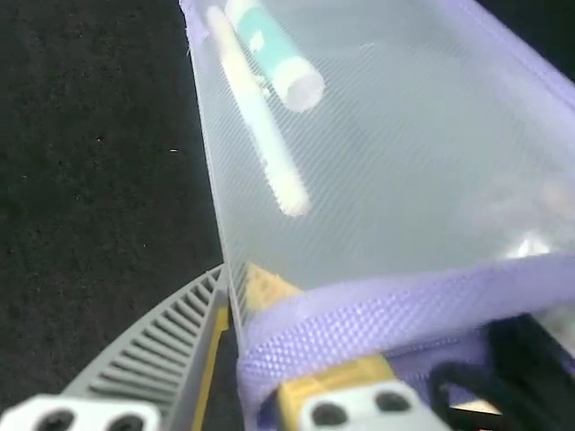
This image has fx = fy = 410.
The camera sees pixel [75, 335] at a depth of 26.0 cm.
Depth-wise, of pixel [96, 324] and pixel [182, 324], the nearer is pixel [182, 324].
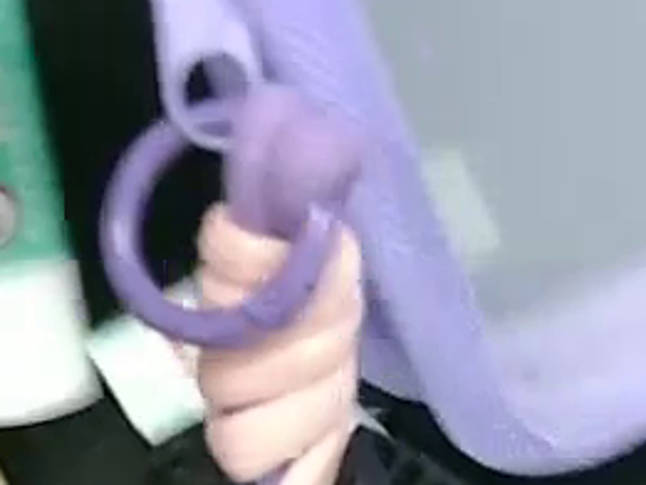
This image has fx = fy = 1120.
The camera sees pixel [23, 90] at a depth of 15.5 cm.
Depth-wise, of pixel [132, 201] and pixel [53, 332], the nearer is pixel [132, 201].
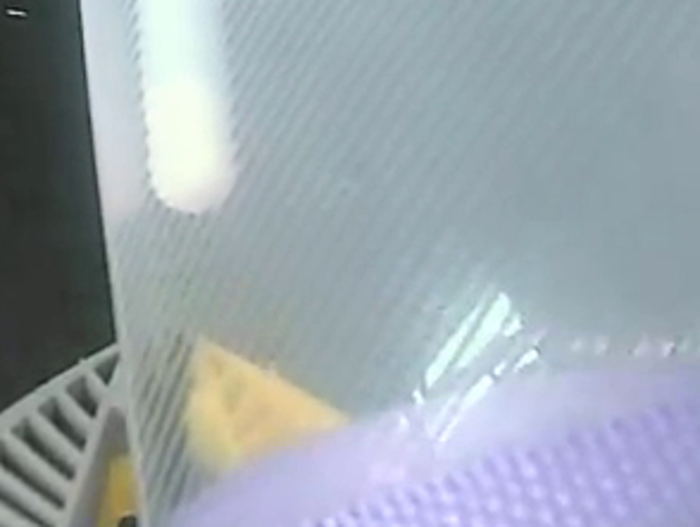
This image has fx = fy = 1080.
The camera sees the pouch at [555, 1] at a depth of 18.7 cm.
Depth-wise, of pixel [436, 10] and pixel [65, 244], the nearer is pixel [436, 10].
